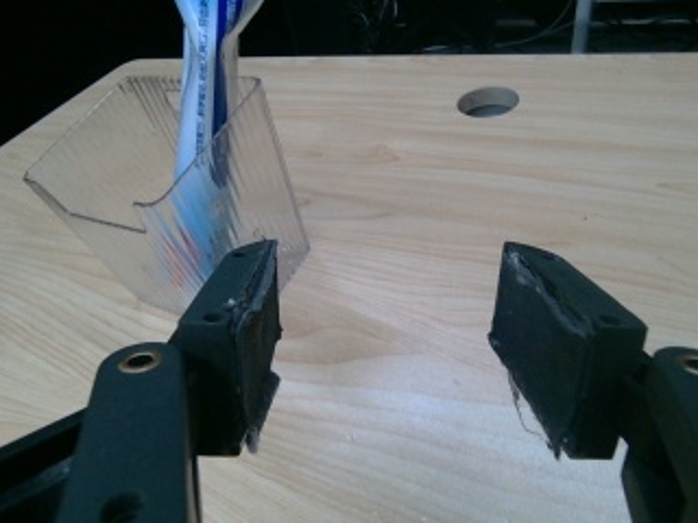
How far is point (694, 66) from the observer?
364mm

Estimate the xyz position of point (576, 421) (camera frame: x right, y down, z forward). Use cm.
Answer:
(3.6, 2.5, 7.4)

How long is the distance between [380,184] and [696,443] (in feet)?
1.000

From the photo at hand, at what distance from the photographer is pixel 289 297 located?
0.290m

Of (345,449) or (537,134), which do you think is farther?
(537,134)

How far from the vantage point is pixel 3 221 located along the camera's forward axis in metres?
0.439

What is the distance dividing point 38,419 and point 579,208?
0.342 meters

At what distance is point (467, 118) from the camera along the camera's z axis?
0.383 m

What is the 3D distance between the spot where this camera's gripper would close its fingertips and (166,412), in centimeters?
6.4

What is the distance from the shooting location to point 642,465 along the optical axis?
0.068 metres

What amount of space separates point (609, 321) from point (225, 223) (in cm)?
19.6

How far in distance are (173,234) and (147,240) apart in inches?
0.90

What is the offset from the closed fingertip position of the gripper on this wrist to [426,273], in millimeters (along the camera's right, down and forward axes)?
(37, 1, 166)

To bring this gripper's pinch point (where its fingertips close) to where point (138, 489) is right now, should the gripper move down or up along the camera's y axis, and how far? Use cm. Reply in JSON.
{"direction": "down", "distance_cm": 1.7}

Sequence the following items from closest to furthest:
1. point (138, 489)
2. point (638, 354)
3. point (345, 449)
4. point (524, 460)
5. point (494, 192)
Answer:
point (138, 489) < point (638, 354) < point (524, 460) < point (345, 449) < point (494, 192)

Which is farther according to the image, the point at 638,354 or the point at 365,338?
the point at 365,338

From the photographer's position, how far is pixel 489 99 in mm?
409

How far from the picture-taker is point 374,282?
0.283 metres

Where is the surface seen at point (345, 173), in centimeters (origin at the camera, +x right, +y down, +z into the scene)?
(-0.2, -6.8, 36.7)

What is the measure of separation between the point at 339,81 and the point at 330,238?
0.234m

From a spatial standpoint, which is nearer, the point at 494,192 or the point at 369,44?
the point at 494,192

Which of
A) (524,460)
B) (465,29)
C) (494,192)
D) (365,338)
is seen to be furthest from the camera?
(465,29)

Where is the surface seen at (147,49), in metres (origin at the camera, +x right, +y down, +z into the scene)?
(-0.406, -0.429, 0.948)

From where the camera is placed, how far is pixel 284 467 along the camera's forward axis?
0.717ft

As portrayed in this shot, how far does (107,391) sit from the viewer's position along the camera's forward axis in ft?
0.204

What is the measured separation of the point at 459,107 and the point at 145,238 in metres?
0.286

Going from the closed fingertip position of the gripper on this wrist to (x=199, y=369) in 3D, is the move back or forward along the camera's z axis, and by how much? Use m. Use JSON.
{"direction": "back", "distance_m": 0.039}
